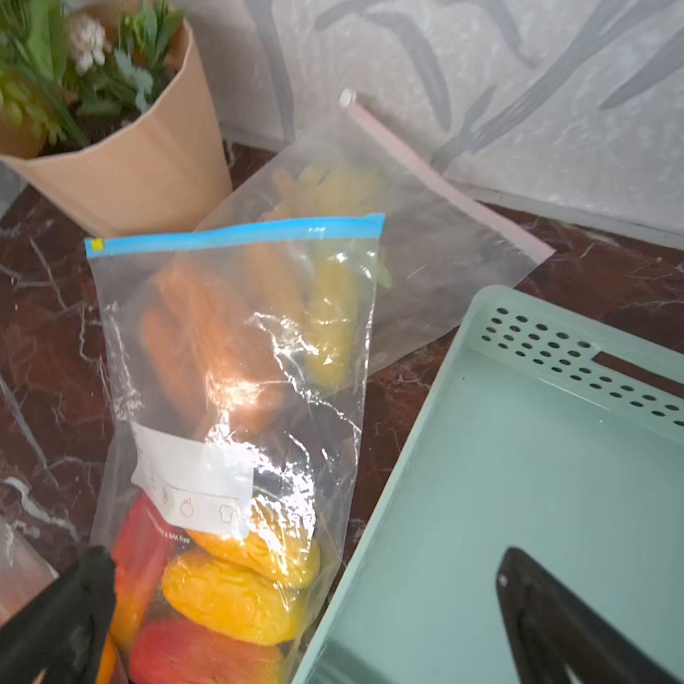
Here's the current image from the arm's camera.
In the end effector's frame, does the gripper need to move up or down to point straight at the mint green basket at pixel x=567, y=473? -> down
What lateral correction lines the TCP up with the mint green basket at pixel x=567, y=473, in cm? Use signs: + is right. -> 21.4
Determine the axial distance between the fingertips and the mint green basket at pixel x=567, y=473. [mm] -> 174
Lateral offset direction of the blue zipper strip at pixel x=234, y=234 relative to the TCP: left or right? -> left
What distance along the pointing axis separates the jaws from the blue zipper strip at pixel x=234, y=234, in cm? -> 20.3
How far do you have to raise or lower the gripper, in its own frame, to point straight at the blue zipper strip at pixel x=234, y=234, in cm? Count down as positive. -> -3.3
